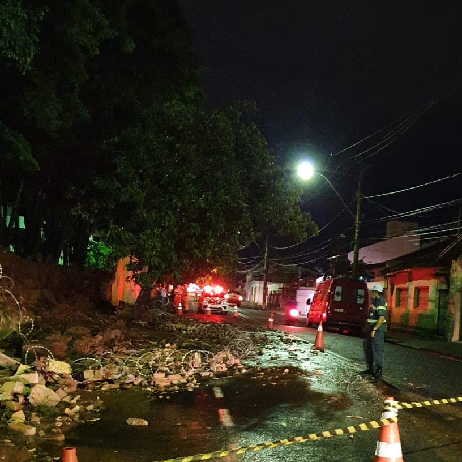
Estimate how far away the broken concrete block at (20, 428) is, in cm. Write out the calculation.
Opposite edges: (8, 424), (36, 433)
True size: about 36.8 cm
Size in pixels = sqrt((36 - 8)^2 + (433 - 424)^2) = 29 px
Focal length: about 620 px
Distance from the camera = focal length * true size / size in pixels = 620 * 36.8 / 29 = 786.8 cm
